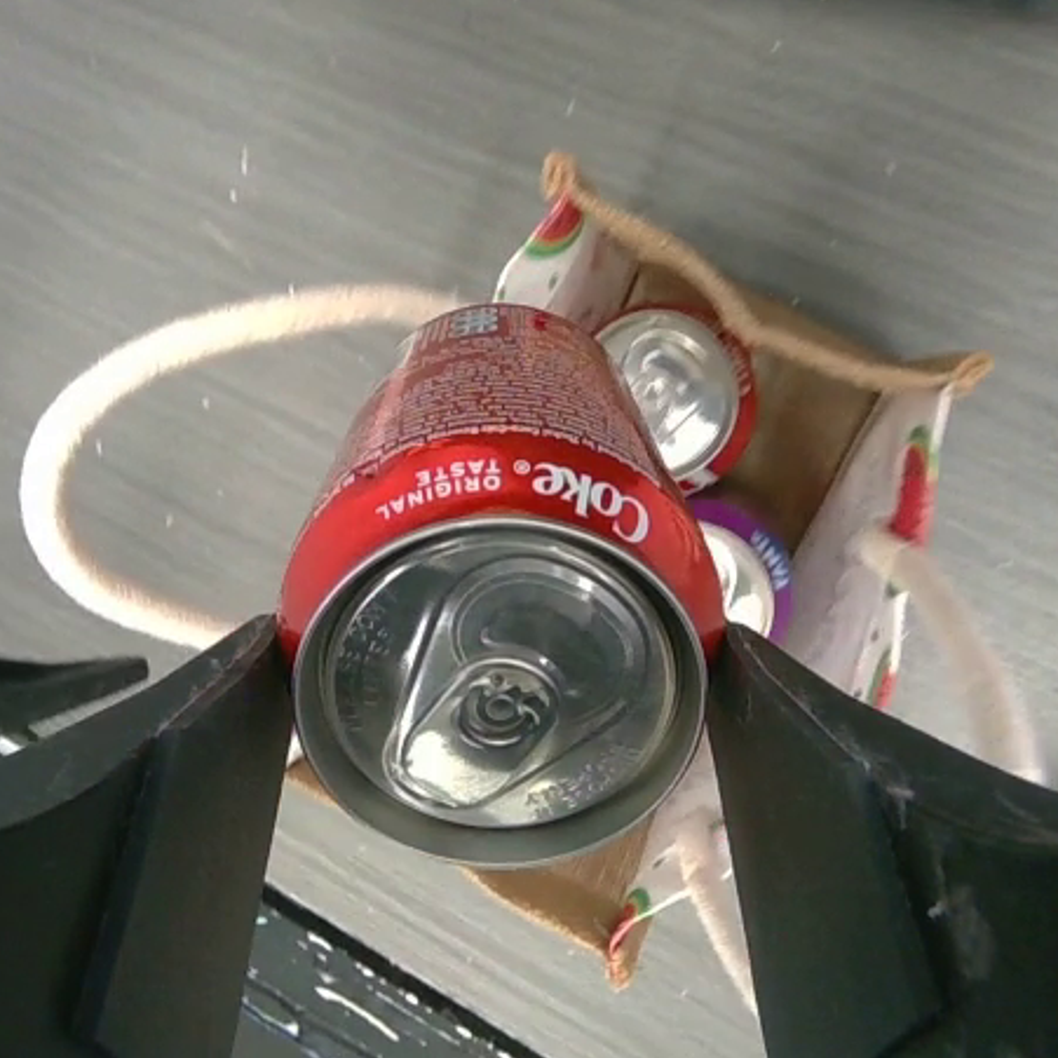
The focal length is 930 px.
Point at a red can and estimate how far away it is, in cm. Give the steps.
Position in the image: (503, 599)
Endpoints: (319, 500), (704, 688)
Apparent size = sqrt((704 - 319)^2 + (688 - 500)^2) = 428 px
Real size: about 6.0 cm
Distance from the camera = focal length * real size / apparent size = 930 * 6.0 / 428 = 13.0 cm
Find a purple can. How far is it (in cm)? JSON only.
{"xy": [751, 559], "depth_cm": 29.0}
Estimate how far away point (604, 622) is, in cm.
12.3
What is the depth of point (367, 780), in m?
0.129
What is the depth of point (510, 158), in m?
0.410
